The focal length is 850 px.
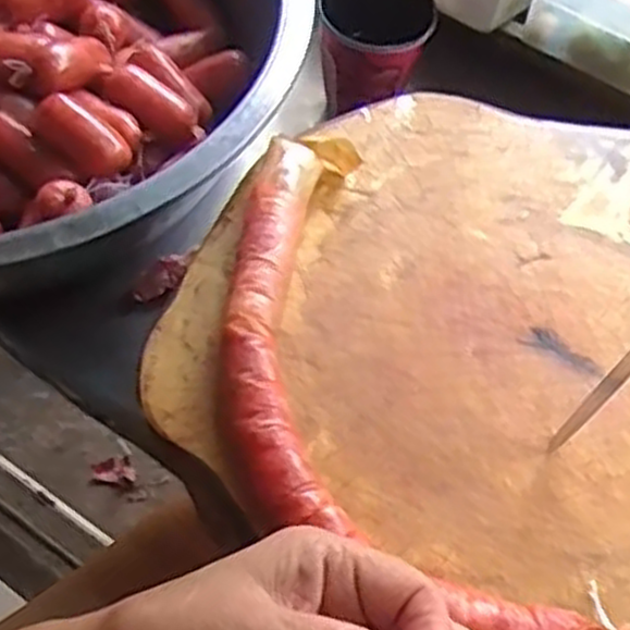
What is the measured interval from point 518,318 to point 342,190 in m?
0.131

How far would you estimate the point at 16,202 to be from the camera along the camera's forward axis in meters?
0.567

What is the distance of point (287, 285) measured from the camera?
463 millimetres

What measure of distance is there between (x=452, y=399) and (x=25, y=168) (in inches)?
12.68

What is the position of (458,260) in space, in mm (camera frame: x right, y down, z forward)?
(83, -30, 507)

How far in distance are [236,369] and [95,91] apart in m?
0.264

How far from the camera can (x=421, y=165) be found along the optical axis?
1.799ft

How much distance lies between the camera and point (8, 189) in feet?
1.859

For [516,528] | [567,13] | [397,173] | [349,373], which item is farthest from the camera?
[567,13]

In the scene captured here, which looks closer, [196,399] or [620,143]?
[196,399]

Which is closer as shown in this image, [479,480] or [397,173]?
[479,480]

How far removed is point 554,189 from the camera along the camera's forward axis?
544 millimetres

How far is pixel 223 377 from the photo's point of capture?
430 mm

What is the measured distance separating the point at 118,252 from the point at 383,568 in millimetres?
356

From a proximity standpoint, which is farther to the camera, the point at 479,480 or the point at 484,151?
the point at 484,151

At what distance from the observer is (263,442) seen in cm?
40.0

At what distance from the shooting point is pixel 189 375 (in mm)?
451

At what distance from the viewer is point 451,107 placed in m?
0.583

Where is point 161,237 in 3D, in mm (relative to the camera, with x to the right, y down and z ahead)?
(-105, -51, 585)

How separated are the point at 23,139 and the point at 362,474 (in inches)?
12.40

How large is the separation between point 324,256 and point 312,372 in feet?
0.259

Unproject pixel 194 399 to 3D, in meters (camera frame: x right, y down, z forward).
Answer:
(-0.063, 0.045, 0.442)

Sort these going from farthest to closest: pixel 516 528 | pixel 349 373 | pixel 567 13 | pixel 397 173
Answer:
pixel 567 13
pixel 397 173
pixel 349 373
pixel 516 528
